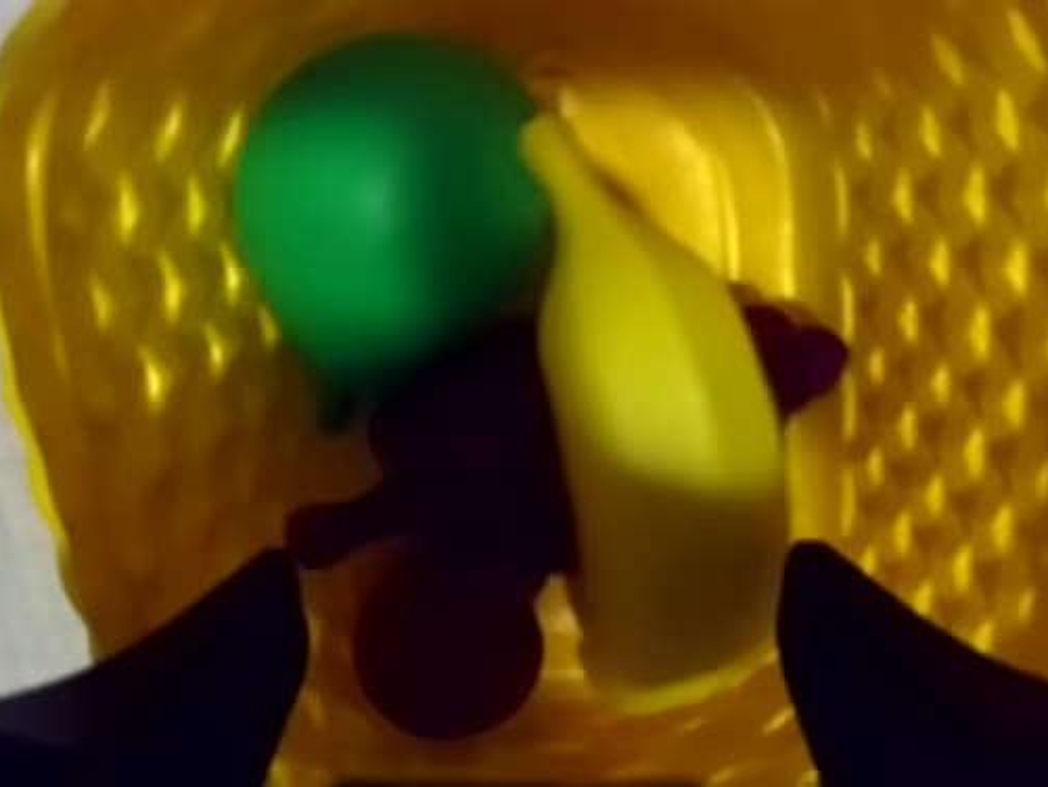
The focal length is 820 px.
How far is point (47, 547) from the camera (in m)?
0.201
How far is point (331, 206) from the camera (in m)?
0.130
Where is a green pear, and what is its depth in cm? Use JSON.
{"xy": [385, 197], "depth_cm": 12.9}
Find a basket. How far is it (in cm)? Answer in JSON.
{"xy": [957, 252], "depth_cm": 16.3}
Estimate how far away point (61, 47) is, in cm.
8.4
